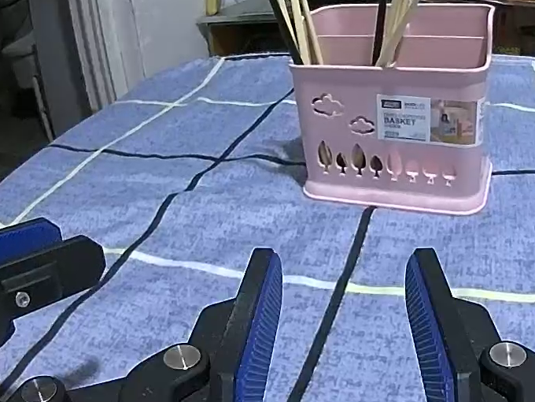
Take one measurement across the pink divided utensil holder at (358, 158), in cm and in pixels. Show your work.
True span: about 13.8 cm
Edge pixels: (297, 106), (482, 109)
Apparent span = sqrt((482 - 297)^2 + (109 - 106)^2) = 185 px
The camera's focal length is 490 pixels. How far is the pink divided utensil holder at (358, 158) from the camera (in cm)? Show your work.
Depth = focal length * true span / apparent span = 490 * 13.8 / 185 = 36.6 cm
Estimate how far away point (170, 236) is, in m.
0.350
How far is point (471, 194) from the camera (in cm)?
35.0
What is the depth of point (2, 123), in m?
2.769
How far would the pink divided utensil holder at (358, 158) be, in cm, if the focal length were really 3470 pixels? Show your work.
Depth = focal length * true span / apparent span = 3470 * 13.8 / 185 = 258.8 cm
